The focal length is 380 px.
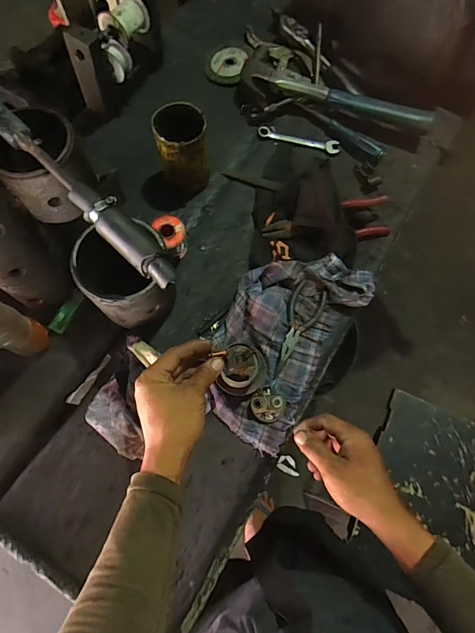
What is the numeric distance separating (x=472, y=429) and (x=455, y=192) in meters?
1.135

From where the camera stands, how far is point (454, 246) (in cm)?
157.7

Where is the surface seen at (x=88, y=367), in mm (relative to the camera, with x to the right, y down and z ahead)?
(-217, 75, 548)

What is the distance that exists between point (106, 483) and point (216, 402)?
0.580 feet

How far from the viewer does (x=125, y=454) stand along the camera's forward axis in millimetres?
507

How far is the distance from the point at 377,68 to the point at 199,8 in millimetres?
392

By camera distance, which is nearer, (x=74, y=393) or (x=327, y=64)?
(x=74, y=393)

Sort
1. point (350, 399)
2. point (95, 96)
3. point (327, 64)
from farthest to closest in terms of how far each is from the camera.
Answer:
point (350, 399)
point (327, 64)
point (95, 96)

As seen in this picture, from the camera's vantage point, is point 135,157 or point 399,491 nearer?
point 135,157

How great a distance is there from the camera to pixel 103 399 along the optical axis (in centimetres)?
51.9

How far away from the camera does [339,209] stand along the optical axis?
581 mm

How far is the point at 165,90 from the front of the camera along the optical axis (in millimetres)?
693

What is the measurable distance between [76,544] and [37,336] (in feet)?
0.881

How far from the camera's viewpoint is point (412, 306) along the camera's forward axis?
165.3 cm

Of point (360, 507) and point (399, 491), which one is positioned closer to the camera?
point (360, 507)

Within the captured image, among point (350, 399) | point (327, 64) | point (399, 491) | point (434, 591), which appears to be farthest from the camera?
point (350, 399)

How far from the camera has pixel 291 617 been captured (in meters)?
0.387

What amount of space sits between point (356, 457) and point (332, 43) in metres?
0.725

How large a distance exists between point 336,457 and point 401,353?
114.9 cm

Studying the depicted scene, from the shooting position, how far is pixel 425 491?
2.623ft

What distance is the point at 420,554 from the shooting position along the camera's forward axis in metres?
0.357

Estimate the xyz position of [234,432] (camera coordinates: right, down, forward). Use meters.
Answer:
(-0.005, 0.159, 0.516)

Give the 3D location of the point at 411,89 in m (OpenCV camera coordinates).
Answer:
(0.324, -0.421, 0.696)
